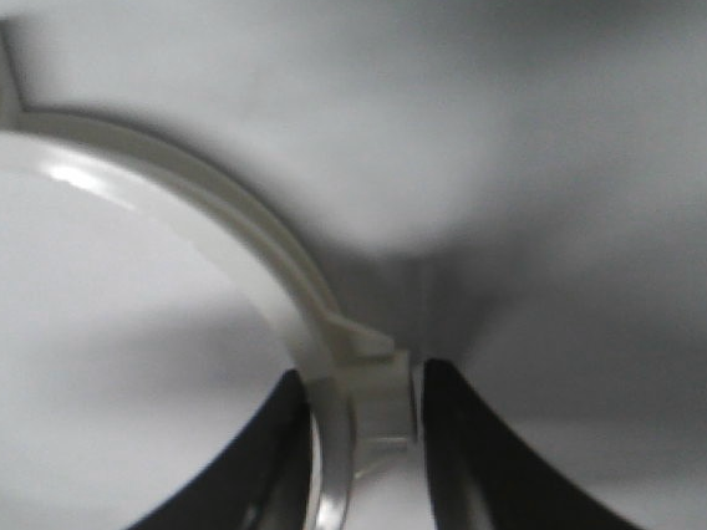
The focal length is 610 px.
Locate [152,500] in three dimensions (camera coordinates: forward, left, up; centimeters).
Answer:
(14.3, 4.6, -5.4)

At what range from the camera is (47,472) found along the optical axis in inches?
5.58

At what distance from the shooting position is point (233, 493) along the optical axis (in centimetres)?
7.5

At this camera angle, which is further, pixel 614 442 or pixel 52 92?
pixel 614 442

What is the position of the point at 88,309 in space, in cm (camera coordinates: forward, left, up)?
(12.6, 5.4, -0.9)

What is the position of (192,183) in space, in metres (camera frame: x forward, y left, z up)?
(0.101, 0.027, 0.013)

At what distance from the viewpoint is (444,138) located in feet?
0.358

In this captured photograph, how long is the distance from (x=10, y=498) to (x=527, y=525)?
0.420ft

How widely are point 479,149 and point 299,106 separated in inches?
1.31

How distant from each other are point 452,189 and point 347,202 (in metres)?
0.019

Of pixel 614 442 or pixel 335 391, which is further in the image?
pixel 614 442

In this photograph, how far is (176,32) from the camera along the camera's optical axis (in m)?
0.105

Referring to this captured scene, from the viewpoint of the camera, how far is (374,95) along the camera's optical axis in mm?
107

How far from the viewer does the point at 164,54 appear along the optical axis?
10.6 cm

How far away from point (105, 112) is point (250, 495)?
0.073 m

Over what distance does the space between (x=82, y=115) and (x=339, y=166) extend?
4.7 cm

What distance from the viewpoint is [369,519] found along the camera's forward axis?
14.0 centimetres

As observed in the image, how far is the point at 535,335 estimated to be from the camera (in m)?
0.122

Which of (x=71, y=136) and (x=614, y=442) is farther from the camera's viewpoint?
(x=614, y=442)

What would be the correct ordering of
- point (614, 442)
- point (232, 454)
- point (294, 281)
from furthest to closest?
point (614, 442) > point (294, 281) > point (232, 454)

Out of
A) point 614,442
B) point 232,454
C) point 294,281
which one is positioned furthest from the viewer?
point 614,442

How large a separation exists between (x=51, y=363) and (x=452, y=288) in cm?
8.5

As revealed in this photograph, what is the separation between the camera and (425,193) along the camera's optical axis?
11.3cm
